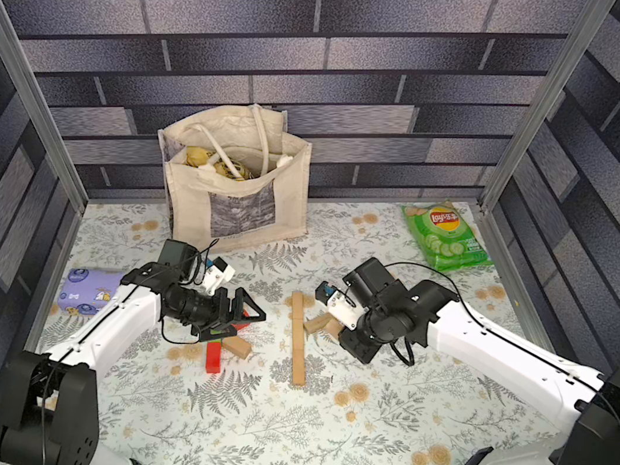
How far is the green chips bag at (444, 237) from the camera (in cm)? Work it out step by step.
Real span ~ 14.9 cm
Opposite edges: (420, 252), (468, 222)
Apparent span = sqrt((468 - 420)**2 + (252 - 222)**2) = 57 px
Focal length ~ 430 px
Distance = focal length * real span / apparent span = 430 * 14.9 / 57 = 112.4 cm
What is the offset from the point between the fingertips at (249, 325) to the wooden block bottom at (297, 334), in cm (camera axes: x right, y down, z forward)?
10.5, 4.8, 13.9
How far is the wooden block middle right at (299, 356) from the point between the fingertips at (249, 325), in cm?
17.2
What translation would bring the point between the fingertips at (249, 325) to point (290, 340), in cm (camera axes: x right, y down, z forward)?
8.7, 5.9, 13.0
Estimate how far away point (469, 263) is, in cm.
106.5
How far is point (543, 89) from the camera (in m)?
0.977
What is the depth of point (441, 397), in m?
0.879
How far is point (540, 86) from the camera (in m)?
0.989
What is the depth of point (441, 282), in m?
1.060
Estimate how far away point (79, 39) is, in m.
0.912
